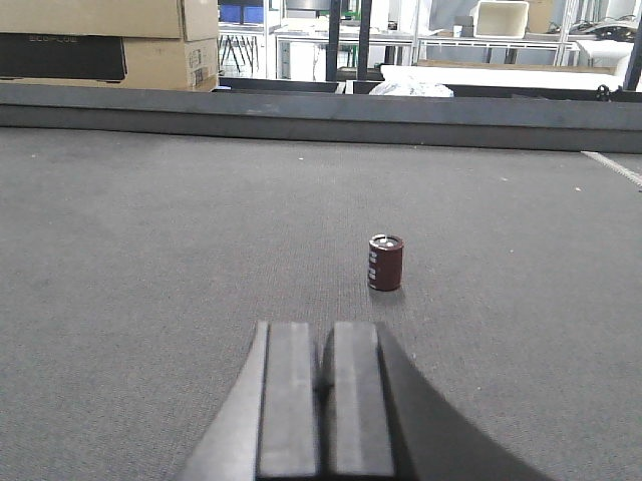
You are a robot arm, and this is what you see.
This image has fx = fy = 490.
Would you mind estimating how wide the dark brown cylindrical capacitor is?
1.1 inches

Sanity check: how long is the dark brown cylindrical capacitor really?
1.9 inches

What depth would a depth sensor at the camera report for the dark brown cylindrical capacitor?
16.4 inches

